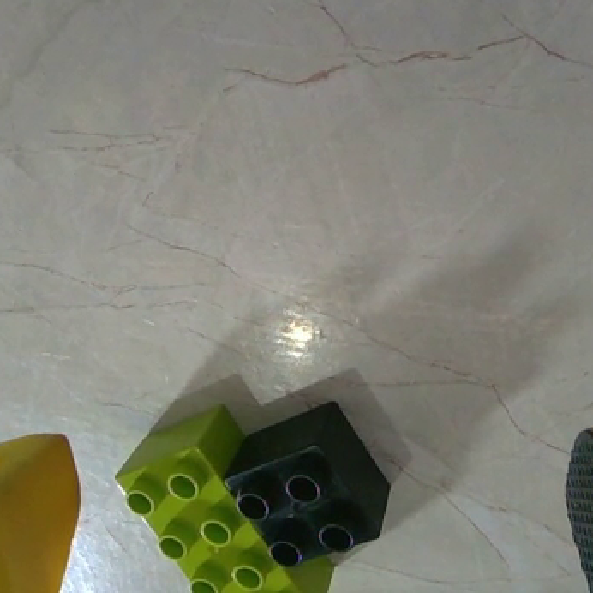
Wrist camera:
Taking the green brick at pixel (170, 479) as reference, does the black cube at pixel (304, 479) lie to the right or left of it in the picture?
A. left
B. right
B
Is the black cube at pixel (304, 479) narrower than 5 centimetres or not?
A. No
B. Yes
B
